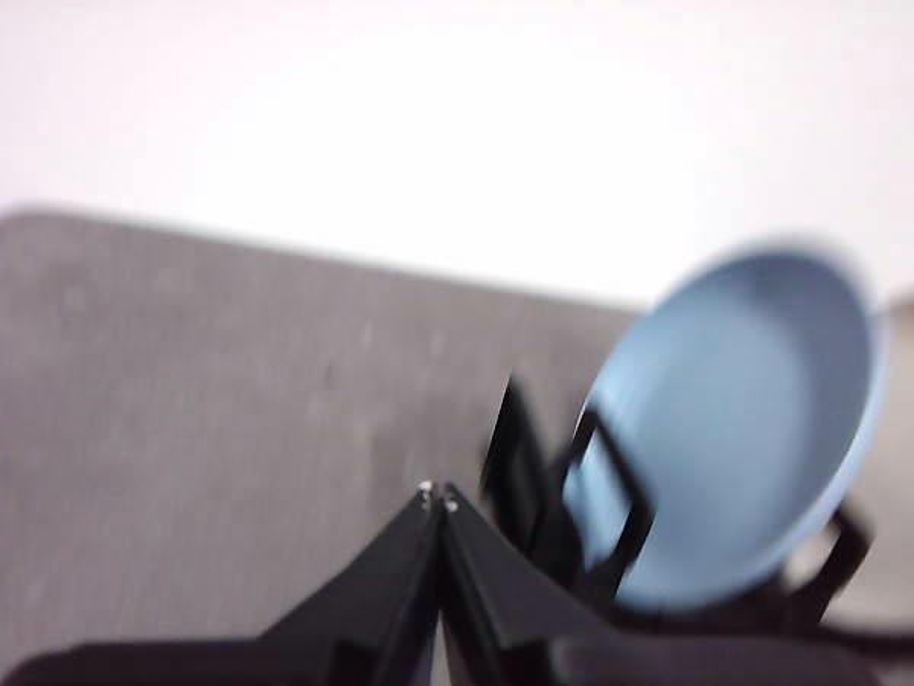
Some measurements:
Right now, the blue plate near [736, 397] is 31.3 centimetres from the gripper tips.
